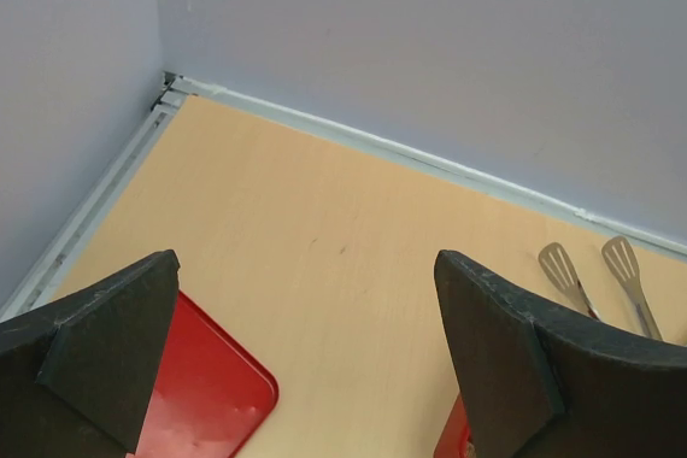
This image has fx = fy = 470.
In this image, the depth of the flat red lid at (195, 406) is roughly 0.410 m.
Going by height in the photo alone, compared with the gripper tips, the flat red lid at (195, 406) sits lower.
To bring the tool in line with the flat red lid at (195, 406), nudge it left.
